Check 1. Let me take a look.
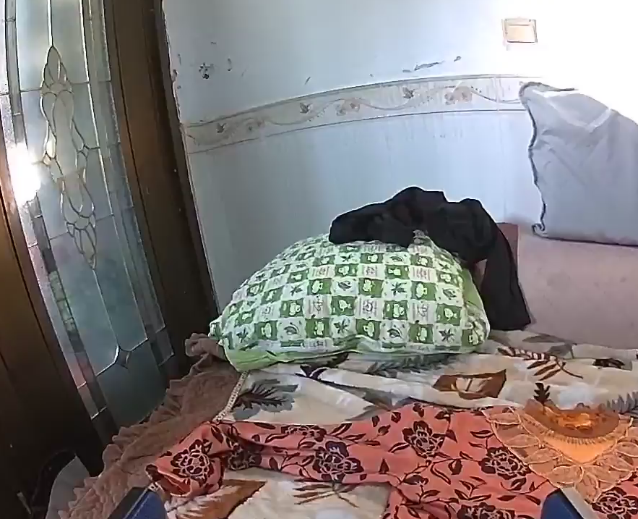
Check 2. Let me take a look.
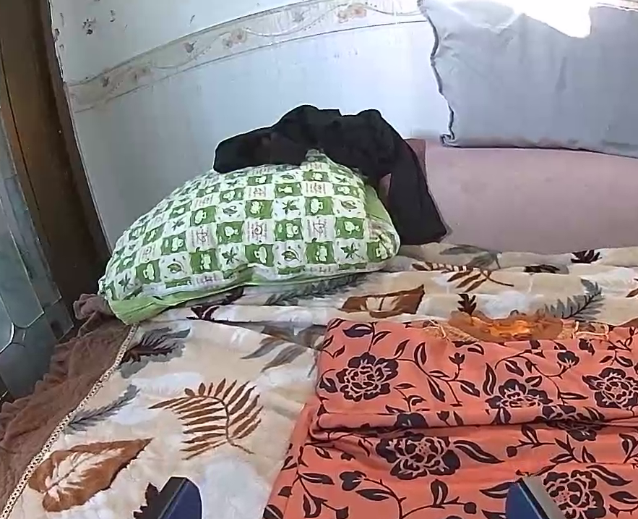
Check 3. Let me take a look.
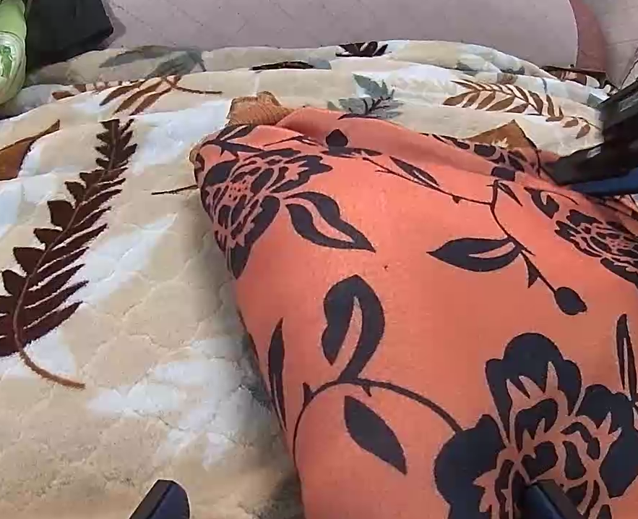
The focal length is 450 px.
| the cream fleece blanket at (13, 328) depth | 17.1 cm. |
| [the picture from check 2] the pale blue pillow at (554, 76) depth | 78.4 cm. |
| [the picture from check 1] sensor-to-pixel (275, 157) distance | 131.4 cm. |
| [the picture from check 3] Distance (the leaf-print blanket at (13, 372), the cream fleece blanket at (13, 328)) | 2.6 cm. |
